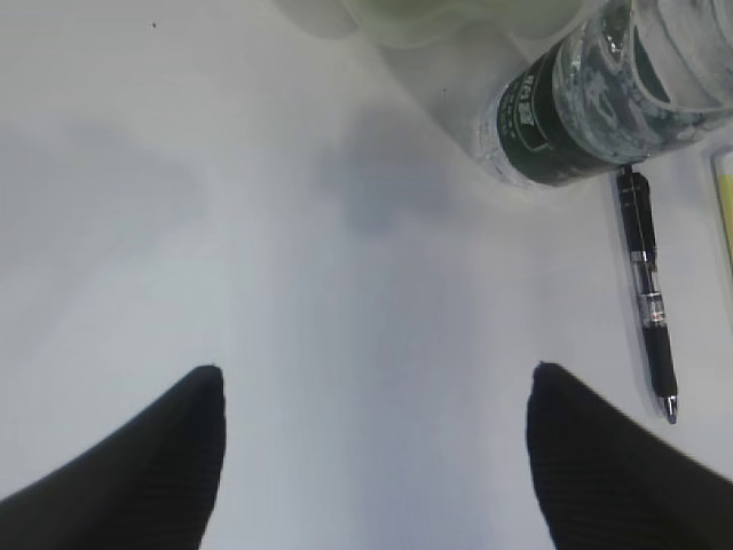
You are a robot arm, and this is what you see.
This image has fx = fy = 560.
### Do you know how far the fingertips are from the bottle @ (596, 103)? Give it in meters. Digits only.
0.134

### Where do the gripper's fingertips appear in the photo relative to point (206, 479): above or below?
above

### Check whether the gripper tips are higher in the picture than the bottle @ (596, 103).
no

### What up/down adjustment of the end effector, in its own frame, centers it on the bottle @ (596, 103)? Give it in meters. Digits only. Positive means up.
0.052

